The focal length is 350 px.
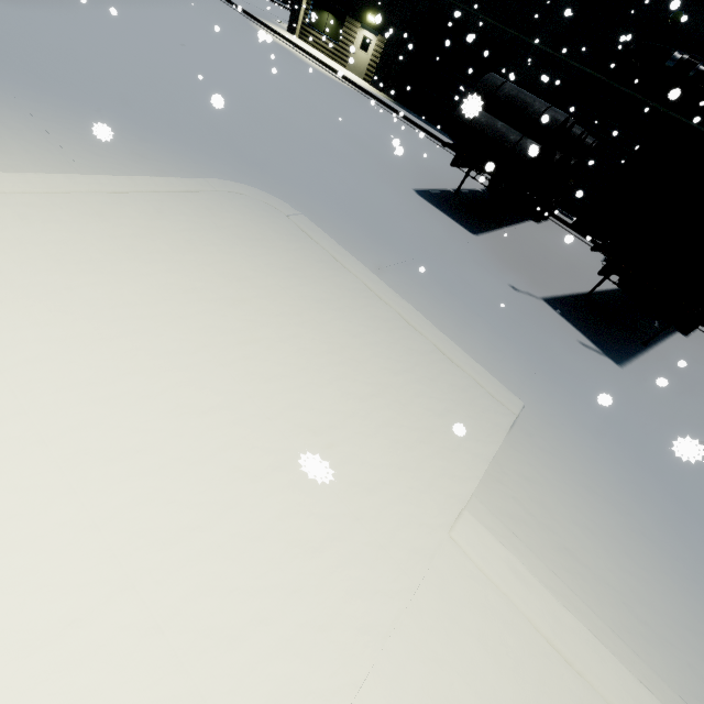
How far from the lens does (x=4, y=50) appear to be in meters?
6.08

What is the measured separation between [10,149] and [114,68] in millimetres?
4858

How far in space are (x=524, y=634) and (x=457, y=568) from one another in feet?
1.97

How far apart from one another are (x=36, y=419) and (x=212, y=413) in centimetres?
103

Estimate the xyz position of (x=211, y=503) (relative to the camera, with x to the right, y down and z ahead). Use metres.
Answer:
(-0.90, 0.98, 2.27)

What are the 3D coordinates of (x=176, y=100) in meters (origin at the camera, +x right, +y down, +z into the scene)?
(-3.82, -5.47, 7.66)

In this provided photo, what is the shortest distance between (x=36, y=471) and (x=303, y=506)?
1588mm

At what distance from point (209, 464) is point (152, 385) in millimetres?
776

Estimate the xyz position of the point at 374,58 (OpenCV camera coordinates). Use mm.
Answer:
(1364, -17736, 21297)

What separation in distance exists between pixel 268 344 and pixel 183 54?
39.5 ft

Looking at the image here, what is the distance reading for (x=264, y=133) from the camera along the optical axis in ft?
27.9

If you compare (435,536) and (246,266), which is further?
(246,266)

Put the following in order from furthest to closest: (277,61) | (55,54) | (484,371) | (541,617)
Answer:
(277,61), (55,54), (484,371), (541,617)

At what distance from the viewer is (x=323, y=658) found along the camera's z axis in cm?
196

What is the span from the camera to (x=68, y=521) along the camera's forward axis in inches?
75.8

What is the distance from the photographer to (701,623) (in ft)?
11.7

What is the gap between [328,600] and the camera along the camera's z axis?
7.06ft

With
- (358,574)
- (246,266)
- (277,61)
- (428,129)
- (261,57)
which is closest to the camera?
(358,574)

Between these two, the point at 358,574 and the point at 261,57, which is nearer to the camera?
the point at 358,574

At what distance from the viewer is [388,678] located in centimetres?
202

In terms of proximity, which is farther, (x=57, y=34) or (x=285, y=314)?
(x=57, y=34)

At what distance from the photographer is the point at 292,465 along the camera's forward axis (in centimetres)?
266

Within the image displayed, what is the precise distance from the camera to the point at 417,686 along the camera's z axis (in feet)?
6.67
